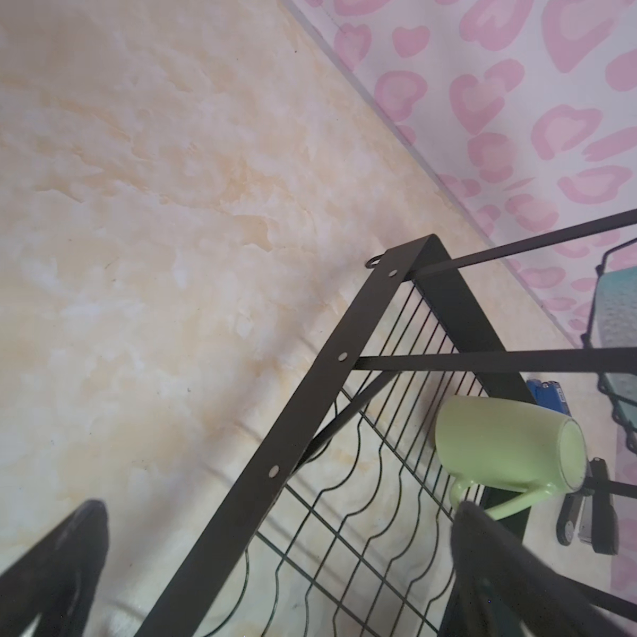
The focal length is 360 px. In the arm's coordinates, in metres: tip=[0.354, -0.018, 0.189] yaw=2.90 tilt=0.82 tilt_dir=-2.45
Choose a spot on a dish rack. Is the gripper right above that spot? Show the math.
Dish rack: at (318, 553)
Spot straight below the gripper: (128, 438)
Offset right in the image ≈ 0.160 m
Offset up in the image ≈ -0.103 m
Image right, in the arm's axes = (cos(yaw), sin(yaw)) = (cos(2.90), sin(2.90)) = (-0.971, 0.239)
Image up, in the arm's axes = (-sin(yaw), cos(yaw)) = (-0.239, -0.971)
Move = offset right × image right + offset up × image up = 0.160 × (-0.971, 0.239) + (-0.103) × (-0.239, -0.971) = (-0.131, 0.138) m
Goal = tip + move = (0.354, -0.018) + (-0.131, 0.138) = (0.223, 0.120) m
Length of the move = √((-0.131)² + 0.138²) = 0.190 m
Lined up (within 0.02 m)? 0.190 ≥ 0.02, so no
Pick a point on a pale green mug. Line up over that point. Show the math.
Pale green mug: at (509, 445)
Spot straight below the gripper: (128, 438)
Offset right in the image ≈ 0.305 m
Offset up in the image ≈ -0.020 m
Image right, in the arm's axes = (cos(yaw), sin(yaw)) = (cos(2.90), sin(2.90)) = (-0.971, 0.239)
Image up, in the arm's axes = (-sin(yaw), cos(yaw)) = (-0.239, -0.971)
Move = offset right × image right + offset up × image up = 0.305 × (-0.971, 0.239) + (-0.020) × (-0.239, -0.971) = (-0.291, 0.092) m
Goal = tip + move = (0.354, -0.018) + (-0.291, 0.092) = (0.063, 0.074) m
Length of the move = √((-0.291)² + 0.092²) = 0.305 m
Lined up to begin with (within 0.02 m)? 0.305 ≥ 0.02, so no
